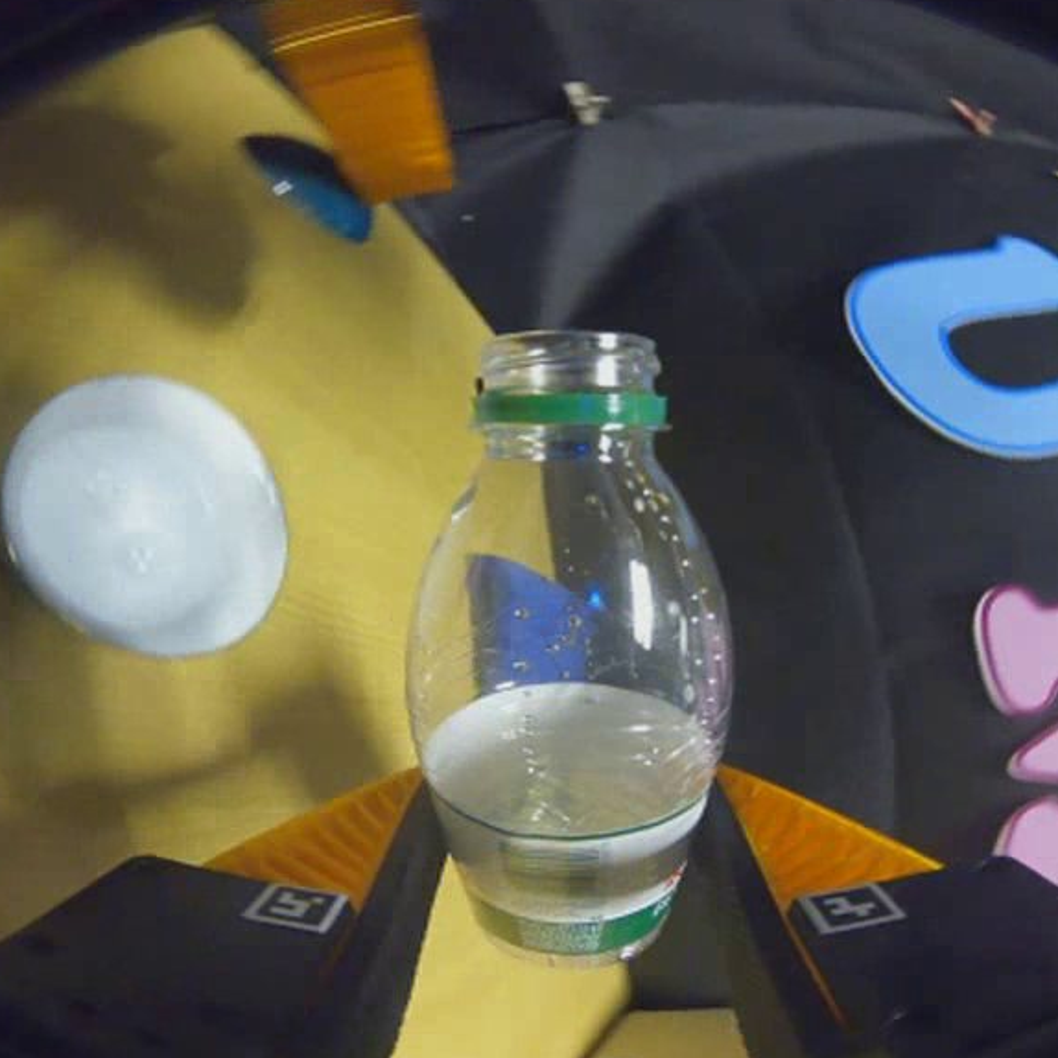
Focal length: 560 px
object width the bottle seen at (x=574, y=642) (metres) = 0.061
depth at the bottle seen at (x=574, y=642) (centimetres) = 9.4
